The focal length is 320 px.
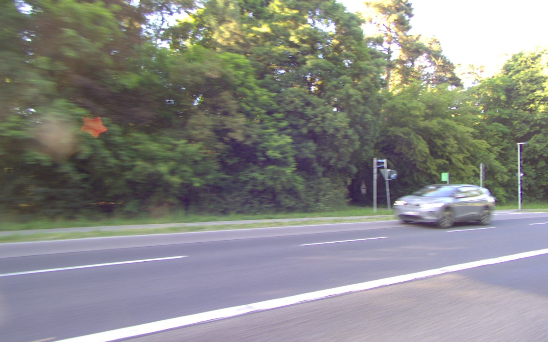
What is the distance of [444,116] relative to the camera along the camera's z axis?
27561mm

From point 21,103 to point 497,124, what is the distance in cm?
3682

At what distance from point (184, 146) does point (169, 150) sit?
1.17 m

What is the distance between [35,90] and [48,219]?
454 cm

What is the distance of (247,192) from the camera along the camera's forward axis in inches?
657

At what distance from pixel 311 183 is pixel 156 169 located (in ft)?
32.0

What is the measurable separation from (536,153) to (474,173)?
10871 mm

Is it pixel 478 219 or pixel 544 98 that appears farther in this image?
pixel 544 98

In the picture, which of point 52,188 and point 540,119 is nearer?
point 52,188

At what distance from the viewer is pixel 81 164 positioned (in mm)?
12673

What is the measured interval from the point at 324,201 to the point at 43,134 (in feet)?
47.9

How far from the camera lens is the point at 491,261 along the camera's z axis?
20.9 feet

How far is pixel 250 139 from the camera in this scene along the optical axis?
16429mm

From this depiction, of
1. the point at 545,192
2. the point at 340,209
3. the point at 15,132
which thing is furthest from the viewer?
the point at 545,192

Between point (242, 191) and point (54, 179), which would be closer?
point (54, 179)

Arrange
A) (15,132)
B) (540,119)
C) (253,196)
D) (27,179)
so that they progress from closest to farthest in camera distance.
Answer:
1. (15,132)
2. (27,179)
3. (253,196)
4. (540,119)

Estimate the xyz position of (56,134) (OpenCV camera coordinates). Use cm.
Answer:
(-821, -131, 1214)

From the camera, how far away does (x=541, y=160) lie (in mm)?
32131

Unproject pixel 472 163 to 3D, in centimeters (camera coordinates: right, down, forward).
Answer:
(1636, -61, 2699)

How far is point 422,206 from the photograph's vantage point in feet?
42.2

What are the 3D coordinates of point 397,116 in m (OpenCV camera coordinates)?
(10.51, -4.44, 27.97)

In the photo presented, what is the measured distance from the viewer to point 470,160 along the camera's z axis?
29979 millimetres

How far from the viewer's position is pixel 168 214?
13.7 metres
